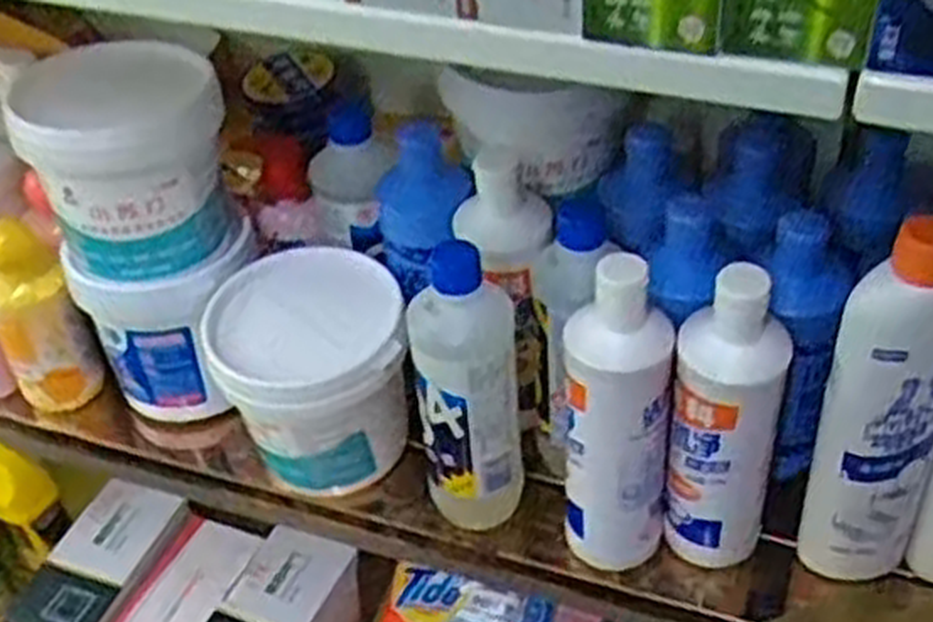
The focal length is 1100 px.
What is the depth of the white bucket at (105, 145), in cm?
71.6
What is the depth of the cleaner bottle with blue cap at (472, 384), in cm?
69.7
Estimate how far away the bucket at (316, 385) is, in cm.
73.5
